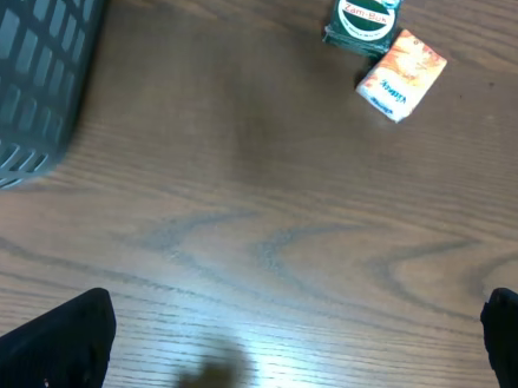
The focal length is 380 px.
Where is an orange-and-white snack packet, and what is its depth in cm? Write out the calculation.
Pixel: (393, 87)
Endpoints: (378, 107), (426, 45)
Size in pixels = √((426 - 378)² + (107 - 45)²) = 78 px
True size ≈ 7.5 cm
Distance = focal length · true size / size in pixels = 380 · 7.5 / 78 = 36.5 cm
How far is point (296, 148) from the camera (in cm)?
36.7
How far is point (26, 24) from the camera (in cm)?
22.9
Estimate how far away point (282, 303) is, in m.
0.347
